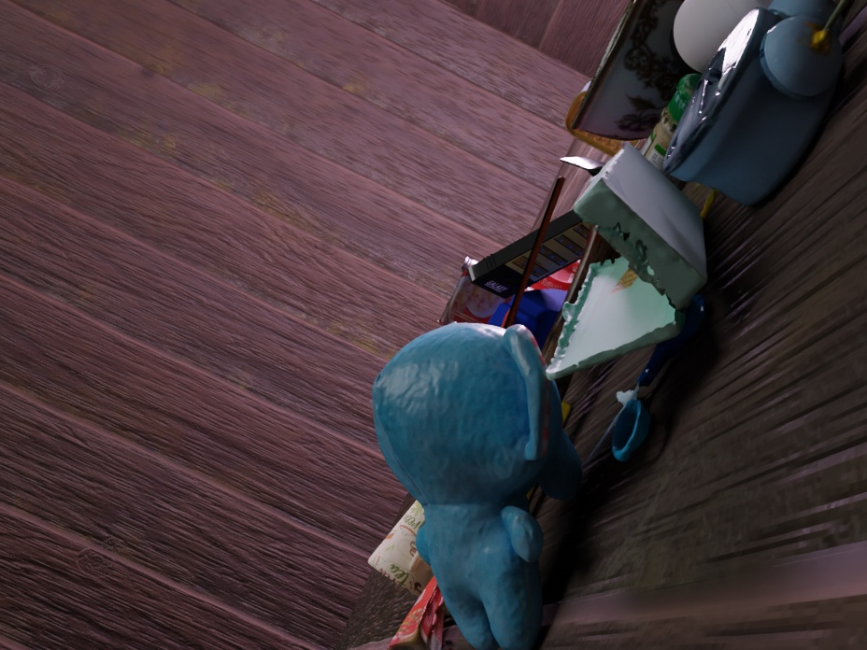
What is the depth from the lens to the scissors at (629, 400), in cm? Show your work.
Edges: (696, 295), (615, 459)
Real span across the line of sight: about 9.6 cm
Apparent span = sqrt((696 - 615)^2 + (459 - 295)^2) = 183 px
Focal length: about 860 px
Depth = focal length * real span / apparent span = 860 * 9.6 / 183 = 45.1 cm
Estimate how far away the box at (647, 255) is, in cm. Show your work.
Edges: (628, 145), (589, 367)
Real span across the line of sight: about 12.1 cm
Apparent span = sqrt((628 - 589)^2 + (367 - 145)^2) = 225 px
Depth = focal length * real span / apparent span = 860 * 12.1 / 225 = 46.2 cm
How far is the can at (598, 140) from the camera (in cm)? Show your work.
Edges: (583, 85), (637, 145)
Real span across the line of sight: about 8.3 cm
Apparent span = sqrt((637 - 583)^2 + (145 - 85)^2) = 81 px
Depth = focal length * real span / apparent span = 860 * 8.3 / 81 = 88.1 cm
